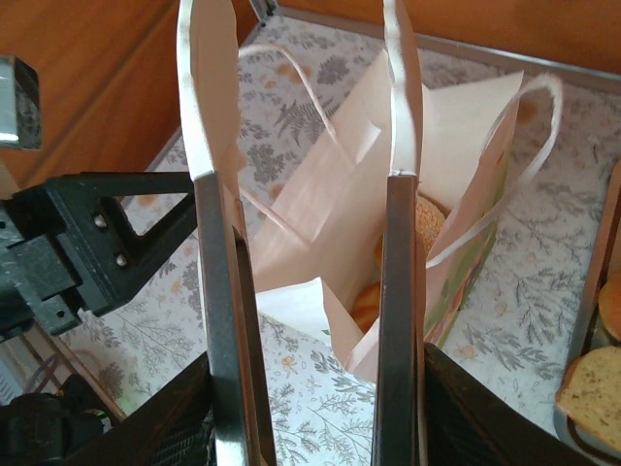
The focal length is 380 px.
Out of the paper bag at column 320, row 214 and the fake bread at column 424, row 221, the one further from the camera is the fake bread.
Between the brown tray at column 594, row 262 and point column 24, row 148, the greater distance from the camera belongs to the brown tray at column 594, row 262.
The camera sees point column 465, row 235 at a depth of 23 cm.
